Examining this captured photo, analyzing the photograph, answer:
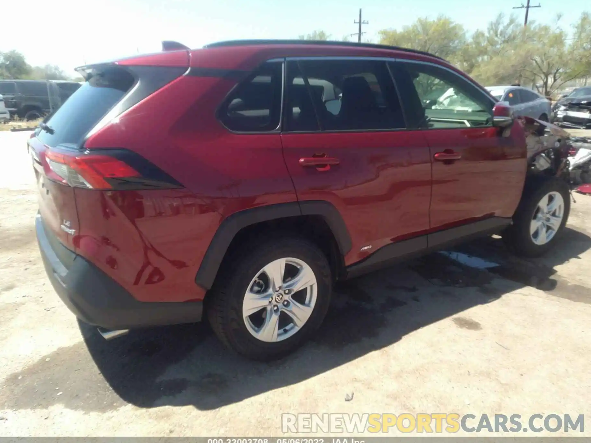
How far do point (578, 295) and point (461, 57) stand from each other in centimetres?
4317

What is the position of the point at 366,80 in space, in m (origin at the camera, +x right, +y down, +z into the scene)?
(0.49, -0.98, 2.92)

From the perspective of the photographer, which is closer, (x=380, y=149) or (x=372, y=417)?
(x=372, y=417)

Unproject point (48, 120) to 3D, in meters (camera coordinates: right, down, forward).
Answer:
(-1.57, -0.64, 2.67)

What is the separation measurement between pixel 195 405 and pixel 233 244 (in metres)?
0.91

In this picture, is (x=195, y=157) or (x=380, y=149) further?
(x=380, y=149)

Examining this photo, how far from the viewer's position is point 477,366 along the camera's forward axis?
2641 millimetres

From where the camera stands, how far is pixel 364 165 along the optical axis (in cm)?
269

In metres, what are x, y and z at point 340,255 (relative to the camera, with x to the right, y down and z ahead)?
(0.30, 0.22, 2.82)

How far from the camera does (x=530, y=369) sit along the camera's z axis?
262 centimetres

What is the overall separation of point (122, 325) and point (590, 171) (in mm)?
7239

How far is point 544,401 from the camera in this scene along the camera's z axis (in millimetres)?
2369

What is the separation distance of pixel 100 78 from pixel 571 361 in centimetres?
327

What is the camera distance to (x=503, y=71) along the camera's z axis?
113 ft

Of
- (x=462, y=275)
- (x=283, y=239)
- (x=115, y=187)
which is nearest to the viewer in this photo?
(x=115, y=187)

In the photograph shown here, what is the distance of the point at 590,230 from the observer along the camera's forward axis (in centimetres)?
514

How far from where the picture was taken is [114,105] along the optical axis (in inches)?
83.0

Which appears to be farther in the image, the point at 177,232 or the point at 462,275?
the point at 462,275

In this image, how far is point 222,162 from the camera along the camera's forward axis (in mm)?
2188

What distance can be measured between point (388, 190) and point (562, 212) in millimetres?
2598

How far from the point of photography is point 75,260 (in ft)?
6.89

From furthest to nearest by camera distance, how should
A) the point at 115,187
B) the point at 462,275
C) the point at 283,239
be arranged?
the point at 462,275 > the point at 283,239 > the point at 115,187

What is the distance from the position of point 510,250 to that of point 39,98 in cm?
2019
